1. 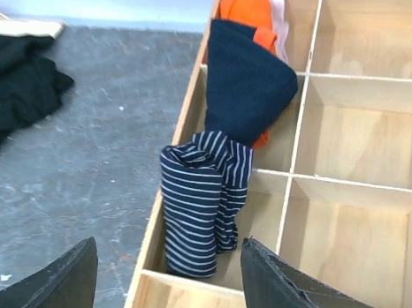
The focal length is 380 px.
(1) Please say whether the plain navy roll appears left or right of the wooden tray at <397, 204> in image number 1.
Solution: left
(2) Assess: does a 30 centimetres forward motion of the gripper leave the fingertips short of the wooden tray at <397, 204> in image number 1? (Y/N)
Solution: N
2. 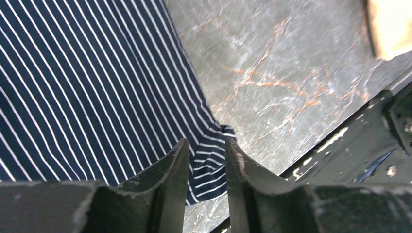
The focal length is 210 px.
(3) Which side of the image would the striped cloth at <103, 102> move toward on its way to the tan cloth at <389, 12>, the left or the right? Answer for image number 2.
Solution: right
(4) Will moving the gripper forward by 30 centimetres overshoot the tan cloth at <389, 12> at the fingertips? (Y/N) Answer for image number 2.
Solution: Y
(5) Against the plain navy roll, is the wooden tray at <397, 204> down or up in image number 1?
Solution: down
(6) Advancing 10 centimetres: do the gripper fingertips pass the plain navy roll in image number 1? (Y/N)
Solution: N
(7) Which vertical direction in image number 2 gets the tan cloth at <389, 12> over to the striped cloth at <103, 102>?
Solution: down
